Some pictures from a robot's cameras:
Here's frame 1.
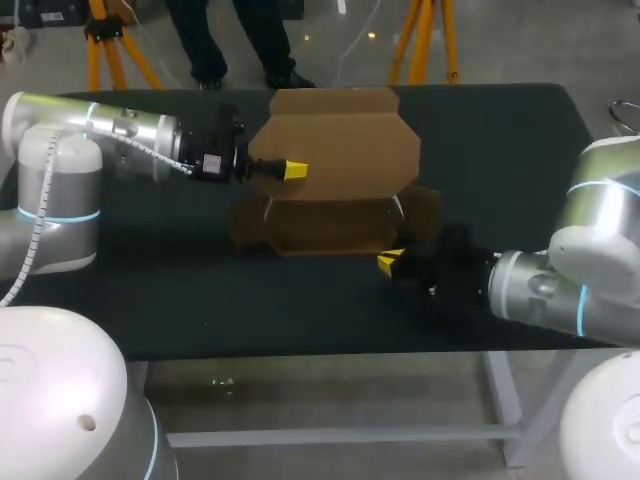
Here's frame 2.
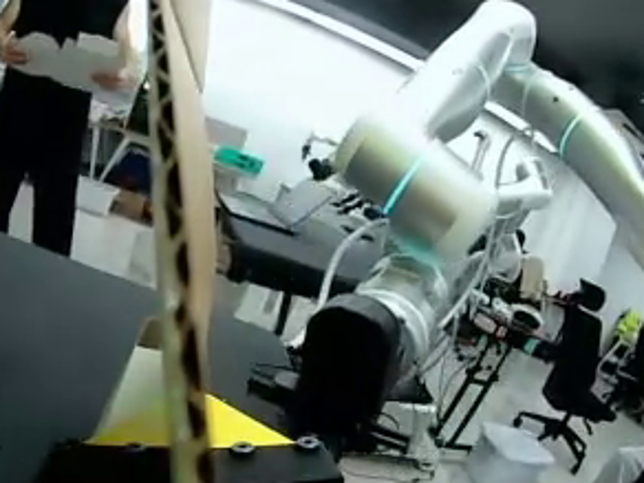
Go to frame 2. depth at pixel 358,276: 4.8 feet
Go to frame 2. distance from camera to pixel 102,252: 9.5 feet
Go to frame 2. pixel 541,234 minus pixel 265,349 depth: 16.4 feet
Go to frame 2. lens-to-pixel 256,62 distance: 15.0 feet
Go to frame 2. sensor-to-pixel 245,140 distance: 15.4 feet
